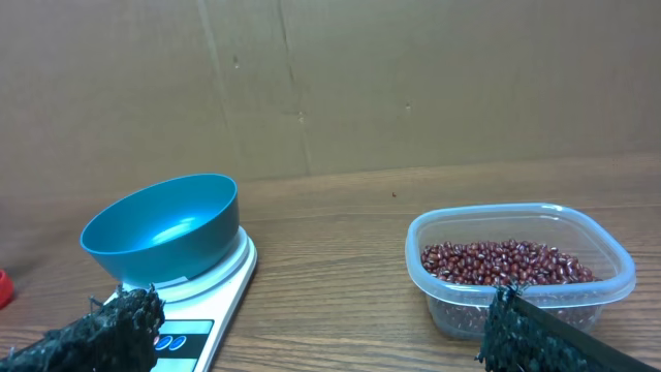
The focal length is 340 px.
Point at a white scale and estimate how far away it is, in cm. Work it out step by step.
Position in the image: (202, 299)
Edges: (164, 284), (232, 316)
Span in pixels = sqrt((232 - 164)^2 + (316 - 284)^2) = 75 px
Actual span ≈ 7.8 cm
Depth = focal length * actual span / span in pixels = 340 * 7.8 / 75 = 35.4 cm
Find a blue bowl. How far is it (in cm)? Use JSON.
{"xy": [140, 236], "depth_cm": 41.8}
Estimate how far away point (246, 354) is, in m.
0.30
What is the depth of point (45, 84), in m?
0.67
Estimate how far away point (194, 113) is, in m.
0.64
